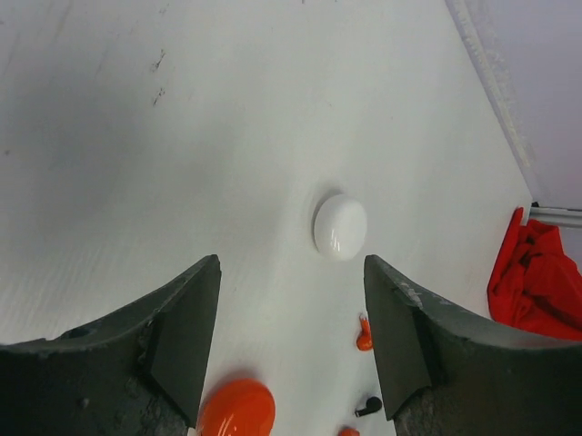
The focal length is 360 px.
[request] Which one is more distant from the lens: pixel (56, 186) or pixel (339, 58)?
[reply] Pixel (339, 58).
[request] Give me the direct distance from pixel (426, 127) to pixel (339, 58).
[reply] About 5.8 inches.
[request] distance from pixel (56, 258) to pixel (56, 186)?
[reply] About 1.1 inches.
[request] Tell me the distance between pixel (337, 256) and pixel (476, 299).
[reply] About 15.4 inches.
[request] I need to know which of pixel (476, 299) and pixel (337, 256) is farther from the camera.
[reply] Pixel (476, 299).
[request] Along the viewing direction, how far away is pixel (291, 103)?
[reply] About 8.8 inches.
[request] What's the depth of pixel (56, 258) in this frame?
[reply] About 5.6 inches.
